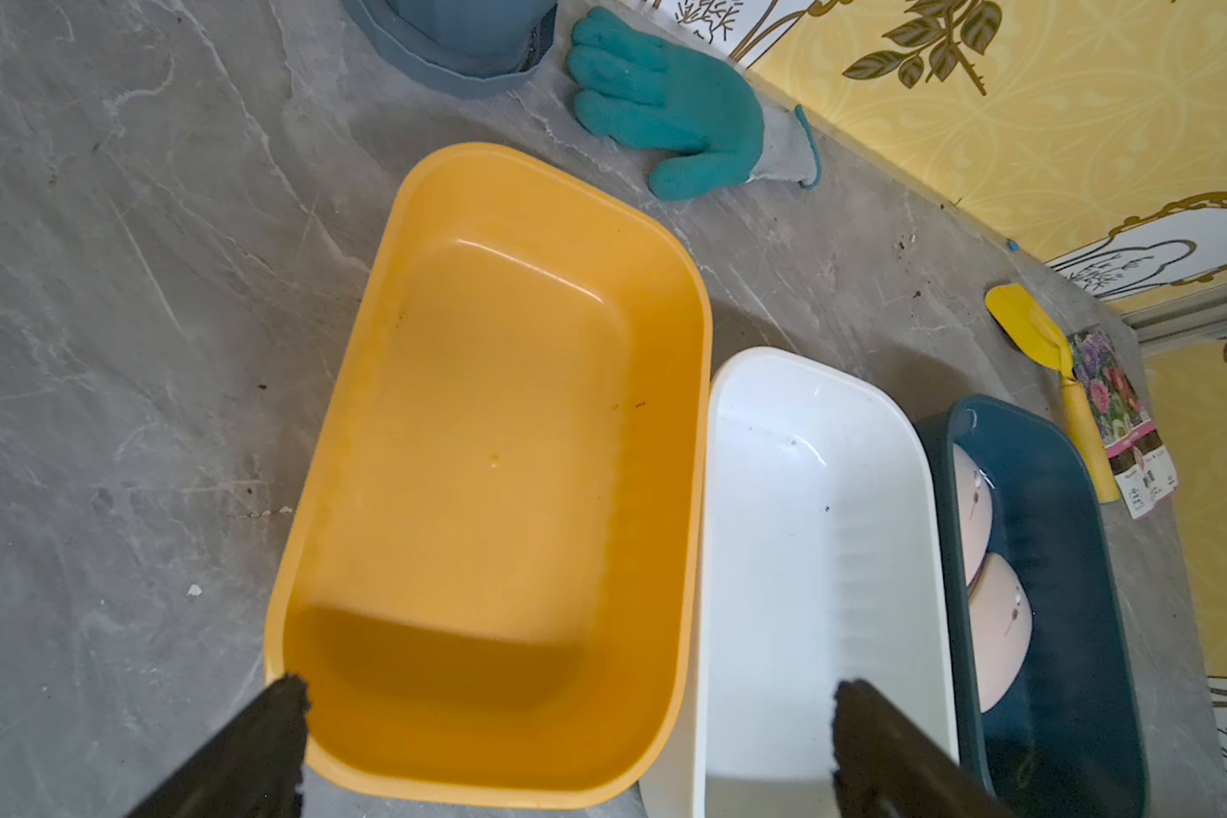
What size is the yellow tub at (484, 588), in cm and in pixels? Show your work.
Physical size ≈ 24.7 cm
Opposite edges: (438, 801), (591, 188)
Size in the image = √((591 − 438)² + (801 − 188)²) = 632 px
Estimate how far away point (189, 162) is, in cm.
26.9
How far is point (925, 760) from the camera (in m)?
0.073
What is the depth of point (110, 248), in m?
0.247
